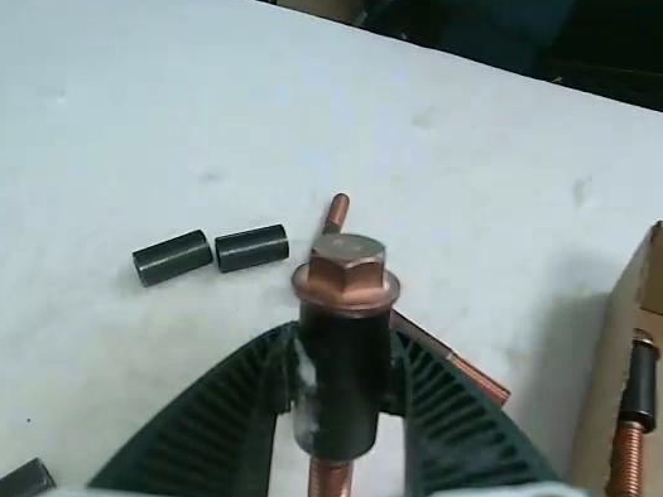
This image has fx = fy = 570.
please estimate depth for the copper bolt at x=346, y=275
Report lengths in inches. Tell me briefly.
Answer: Around 3.8 inches.
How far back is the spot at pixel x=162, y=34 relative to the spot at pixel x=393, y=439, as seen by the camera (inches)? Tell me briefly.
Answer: About 9.3 inches.
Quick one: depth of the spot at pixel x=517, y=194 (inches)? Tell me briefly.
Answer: It's about 12.8 inches away.
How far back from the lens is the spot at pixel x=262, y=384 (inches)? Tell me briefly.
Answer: 4.3 inches, roughly.
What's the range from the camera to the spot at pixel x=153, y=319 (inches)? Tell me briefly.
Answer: Roughly 10.2 inches.
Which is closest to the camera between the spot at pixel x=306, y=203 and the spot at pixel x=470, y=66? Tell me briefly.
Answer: Should be the spot at pixel x=306, y=203.
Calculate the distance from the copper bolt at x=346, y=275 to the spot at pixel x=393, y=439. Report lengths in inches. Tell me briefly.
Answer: Approximately 5.7 inches.
